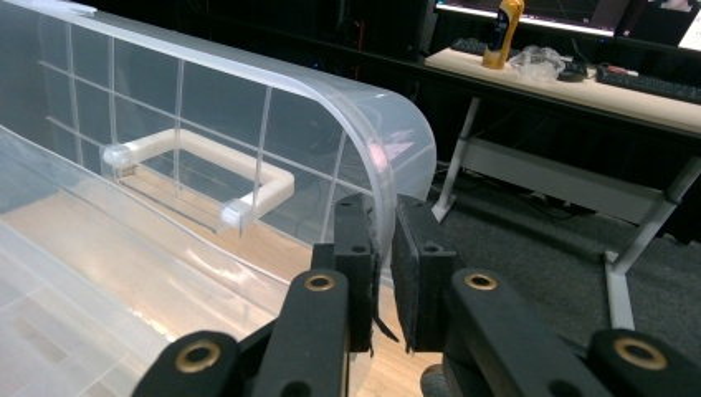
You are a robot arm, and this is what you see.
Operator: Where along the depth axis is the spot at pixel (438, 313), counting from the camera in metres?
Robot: The camera sees the spot at pixel (438, 313) at a depth of 0.081 meters.
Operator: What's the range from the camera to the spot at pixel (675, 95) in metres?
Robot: The spot at pixel (675, 95) lies at roughly 1.001 meters from the camera.
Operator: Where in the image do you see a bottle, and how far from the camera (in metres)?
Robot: (505, 32), 1.006 meters
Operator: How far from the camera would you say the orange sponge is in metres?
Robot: The camera can't see the orange sponge from here.
